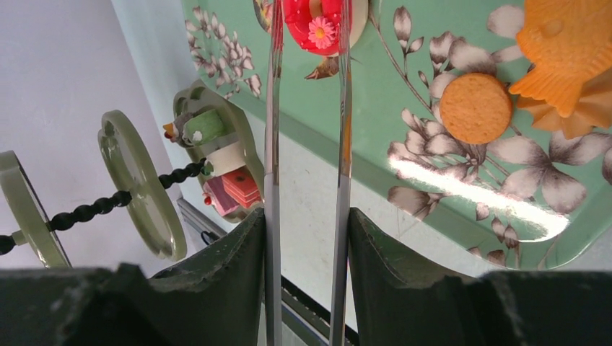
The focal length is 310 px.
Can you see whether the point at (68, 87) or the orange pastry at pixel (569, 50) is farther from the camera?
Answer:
The point at (68, 87)
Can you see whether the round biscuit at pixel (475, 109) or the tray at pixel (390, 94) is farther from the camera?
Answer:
The tray
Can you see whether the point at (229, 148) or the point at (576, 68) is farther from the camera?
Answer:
The point at (229, 148)
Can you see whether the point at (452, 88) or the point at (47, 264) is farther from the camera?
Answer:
The point at (47, 264)
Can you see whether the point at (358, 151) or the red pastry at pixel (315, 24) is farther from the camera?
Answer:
The point at (358, 151)
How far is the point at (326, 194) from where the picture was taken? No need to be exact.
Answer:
355 millimeters
